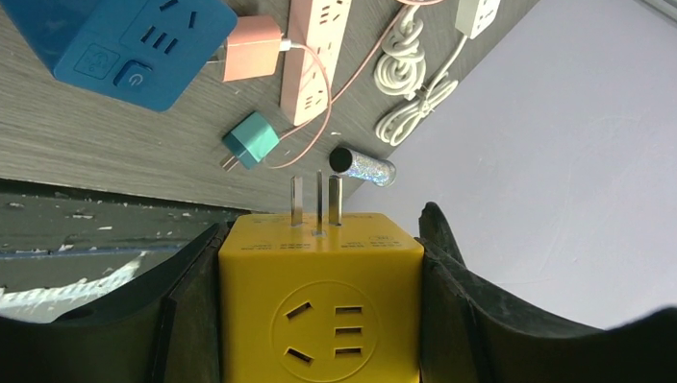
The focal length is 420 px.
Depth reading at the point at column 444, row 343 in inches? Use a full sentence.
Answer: The range from the camera to the point at column 444, row 343 is 4 inches.
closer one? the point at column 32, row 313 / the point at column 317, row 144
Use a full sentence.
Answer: Out of the point at column 32, row 313 and the point at column 317, row 144, closest to the camera is the point at column 32, row 313.
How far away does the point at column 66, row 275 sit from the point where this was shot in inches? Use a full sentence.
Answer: The distance from the camera to the point at column 66, row 275 comes out to 15 inches.
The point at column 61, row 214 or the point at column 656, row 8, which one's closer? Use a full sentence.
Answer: Depth-wise, of the point at column 656, row 8 and the point at column 61, row 214, the nearer is the point at column 61, row 214.
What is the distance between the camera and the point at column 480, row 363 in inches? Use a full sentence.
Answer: Seen from the camera, the point at column 480, row 363 lies at a depth of 3 inches.
